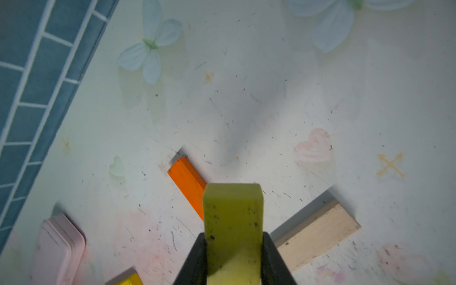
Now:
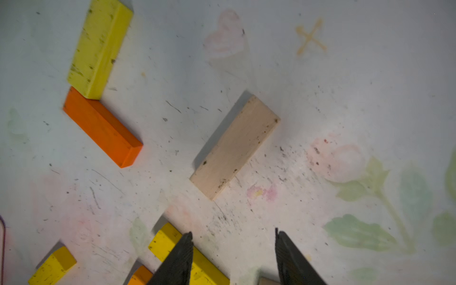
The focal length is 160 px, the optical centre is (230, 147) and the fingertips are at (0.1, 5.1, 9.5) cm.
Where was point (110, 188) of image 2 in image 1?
[189, 236]
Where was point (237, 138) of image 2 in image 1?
[319, 232]
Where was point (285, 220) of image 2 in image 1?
out of view
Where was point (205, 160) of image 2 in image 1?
[287, 242]
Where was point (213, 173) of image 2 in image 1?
[294, 254]
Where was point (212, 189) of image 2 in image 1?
[290, 266]
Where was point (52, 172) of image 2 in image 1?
[139, 211]
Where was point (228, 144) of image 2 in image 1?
[311, 234]
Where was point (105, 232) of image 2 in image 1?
[176, 270]
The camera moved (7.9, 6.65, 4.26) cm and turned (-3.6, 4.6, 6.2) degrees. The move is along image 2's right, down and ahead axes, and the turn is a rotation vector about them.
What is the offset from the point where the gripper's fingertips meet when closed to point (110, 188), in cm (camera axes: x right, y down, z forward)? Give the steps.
Same point in image 1: (189, 236)
Lens distortion: small
Without the rotation = (189, 236) rotated by (3.6, -4.6, -6.2) degrees = (186, 229)
Disparity in x = 186 - 110 = 76 px
Pixels from centre = 186 - 230 = -44 px
Depth = (focal length · move right - pixels from centre · move ahead) / disparity = (160 · 7.9 - (-44) · 4.26) / 76 = (1264 - (-187.44)) / 76 = 1451.44 / 76 = 19.1 cm
Right of the camera ≈ -14.3 cm
Down from the camera ≈ 4.5 cm
Offset = (right, down, depth) - fingertips = (-14.3, 4.5, 19.1) - (0.1, 5.1, 9.5) = (-14.4, -0.6, 9.6) cm
Is that point where the fingertips would close? no
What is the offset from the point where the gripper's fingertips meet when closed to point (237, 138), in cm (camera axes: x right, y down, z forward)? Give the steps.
Same point in image 1: (319, 232)
Lens distortion: small
Without the rotation = (319, 232) rotated by (3.6, -4.6, -6.2) degrees = (308, 208)
Disparity in x = 308 - 237 = 71 px
Pixels from centre = 308 - 230 = 78 px
Depth = (focal length · move right - pixels from centre · move ahead) / disparity = (160 · 7.9 - 78 · 4.26) / 71 = (1264 - 332.28) / 71 = 931.72 / 71 = 13.1 cm
Right of the camera = (x - centre x) · depth / focal length = (237 - 230) · 13.1 / 160 = 0.6 cm
Down from the camera = (y - centre y) · depth / focal length = (138 - 147) · 13.1 / 160 = -0.7 cm
Offset = (right, down, depth) - fingertips = (0.6, -0.7, 13.1) - (0.1, 5.1, 9.5) = (0.5, -5.8, 3.6) cm
Is that point where the fingertips would close? no
